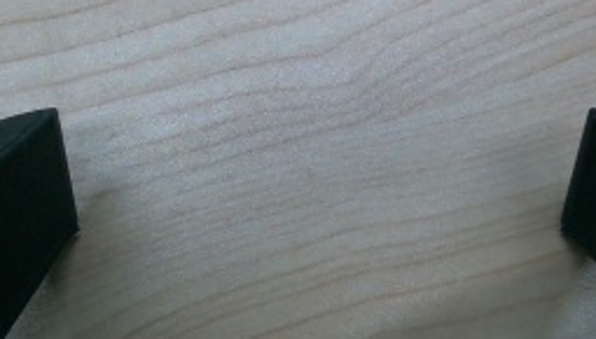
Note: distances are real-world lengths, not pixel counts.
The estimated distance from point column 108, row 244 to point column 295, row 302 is 4.5 centimetres.
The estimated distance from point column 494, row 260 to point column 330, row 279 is 3.9 centimetres.
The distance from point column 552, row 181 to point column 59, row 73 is 12.4 centimetres.
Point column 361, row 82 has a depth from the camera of 12.7 centimetres.
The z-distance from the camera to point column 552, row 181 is 12.5 centimetres.
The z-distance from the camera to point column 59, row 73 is 12.3 centimetres.
